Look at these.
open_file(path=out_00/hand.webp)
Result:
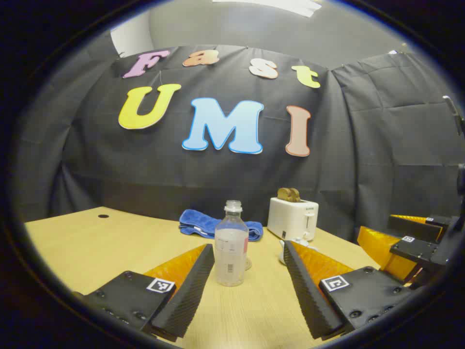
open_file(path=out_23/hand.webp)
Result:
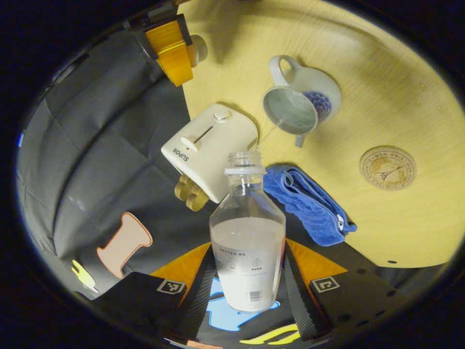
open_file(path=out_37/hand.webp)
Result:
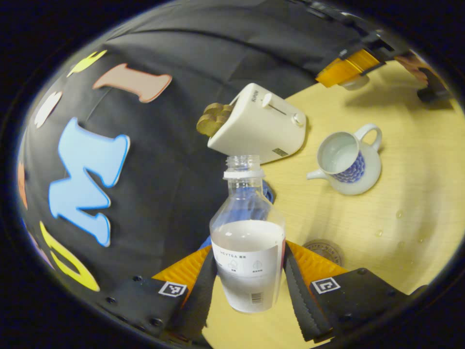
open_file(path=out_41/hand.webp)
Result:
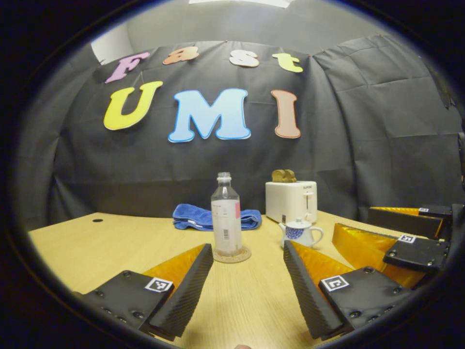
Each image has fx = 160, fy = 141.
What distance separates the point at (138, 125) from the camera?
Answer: 69.7 cm
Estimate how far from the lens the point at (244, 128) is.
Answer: 69.8 cm
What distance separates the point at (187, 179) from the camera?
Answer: 68.2 cm
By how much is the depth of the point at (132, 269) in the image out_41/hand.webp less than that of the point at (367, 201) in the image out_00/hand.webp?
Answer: 31.5 cm
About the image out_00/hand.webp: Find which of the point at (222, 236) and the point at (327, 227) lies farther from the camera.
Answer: The point at (327, 227)
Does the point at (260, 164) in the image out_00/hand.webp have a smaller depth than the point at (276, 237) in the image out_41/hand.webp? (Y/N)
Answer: N
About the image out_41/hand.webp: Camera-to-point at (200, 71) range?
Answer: 72.2 cm
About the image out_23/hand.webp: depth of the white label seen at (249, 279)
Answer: 8.6 cm
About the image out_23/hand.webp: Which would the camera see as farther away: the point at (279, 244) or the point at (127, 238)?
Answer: The point at (127, 238)
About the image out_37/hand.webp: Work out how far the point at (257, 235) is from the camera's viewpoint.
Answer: 9.1 cm
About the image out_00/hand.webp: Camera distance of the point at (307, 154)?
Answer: 69.8 cm
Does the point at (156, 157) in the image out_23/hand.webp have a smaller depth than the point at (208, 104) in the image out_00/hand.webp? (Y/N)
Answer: Y
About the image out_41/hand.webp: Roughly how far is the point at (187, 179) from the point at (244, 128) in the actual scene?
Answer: 37.3 cm
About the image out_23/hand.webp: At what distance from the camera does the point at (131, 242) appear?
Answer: 35.6 cm
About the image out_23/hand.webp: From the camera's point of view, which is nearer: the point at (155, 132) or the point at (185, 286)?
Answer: The point at (185, 286)
